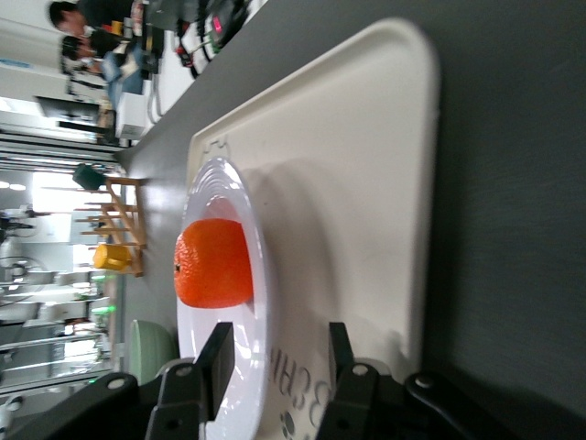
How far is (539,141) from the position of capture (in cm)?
10.9

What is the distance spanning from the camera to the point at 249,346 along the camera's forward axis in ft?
0.879

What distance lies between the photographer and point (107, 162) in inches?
57.25

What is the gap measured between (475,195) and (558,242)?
0.030 meters

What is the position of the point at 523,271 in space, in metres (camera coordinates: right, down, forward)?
(0.072, 0.016, 0.112)

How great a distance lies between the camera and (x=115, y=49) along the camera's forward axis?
1.204 meters

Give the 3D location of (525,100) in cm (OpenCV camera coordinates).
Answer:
(7.4, -3.9, 11.3)

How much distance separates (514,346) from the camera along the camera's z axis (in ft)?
0.372

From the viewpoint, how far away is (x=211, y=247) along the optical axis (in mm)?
242

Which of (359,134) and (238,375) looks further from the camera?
(238,375)

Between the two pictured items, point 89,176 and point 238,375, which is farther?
point 89,176

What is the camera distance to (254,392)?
197mm

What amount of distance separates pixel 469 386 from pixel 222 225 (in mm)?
179

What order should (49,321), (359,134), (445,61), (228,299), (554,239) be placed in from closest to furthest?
(554,239), (445,61), (359,134), (228,299), (49,321)

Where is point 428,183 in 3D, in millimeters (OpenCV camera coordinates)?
(53, -15, 142)

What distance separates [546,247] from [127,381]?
134 mm

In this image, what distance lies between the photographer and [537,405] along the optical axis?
0.107 m

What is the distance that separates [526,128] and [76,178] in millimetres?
1157

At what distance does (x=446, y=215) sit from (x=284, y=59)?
7.32 inches

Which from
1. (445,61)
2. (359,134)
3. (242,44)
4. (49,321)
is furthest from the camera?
(49,321)

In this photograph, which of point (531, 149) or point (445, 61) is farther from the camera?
point (445, 61)

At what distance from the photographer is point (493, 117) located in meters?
0.122

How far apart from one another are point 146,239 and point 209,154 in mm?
574
